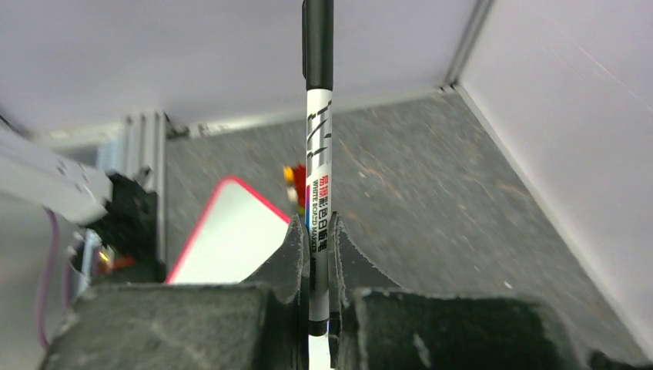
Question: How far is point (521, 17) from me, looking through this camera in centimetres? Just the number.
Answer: 64.1

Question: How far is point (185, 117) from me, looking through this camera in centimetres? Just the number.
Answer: 77.9

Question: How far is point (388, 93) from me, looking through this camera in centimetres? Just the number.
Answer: 86.4

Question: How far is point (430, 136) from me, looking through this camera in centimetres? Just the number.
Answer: 74.3

